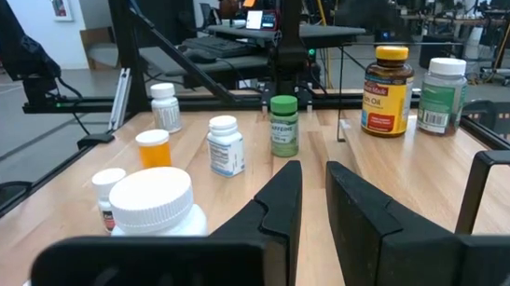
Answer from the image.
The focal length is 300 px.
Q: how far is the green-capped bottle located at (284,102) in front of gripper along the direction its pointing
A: 368 millimeters.
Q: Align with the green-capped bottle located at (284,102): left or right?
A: Left.
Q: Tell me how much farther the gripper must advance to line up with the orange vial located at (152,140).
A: 292 millimeters.
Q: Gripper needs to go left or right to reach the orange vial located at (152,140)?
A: Left.
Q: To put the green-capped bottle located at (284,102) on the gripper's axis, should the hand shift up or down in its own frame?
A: Down.
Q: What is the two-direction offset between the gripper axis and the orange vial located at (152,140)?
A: 202 millimeters left; 121 millimeters down.
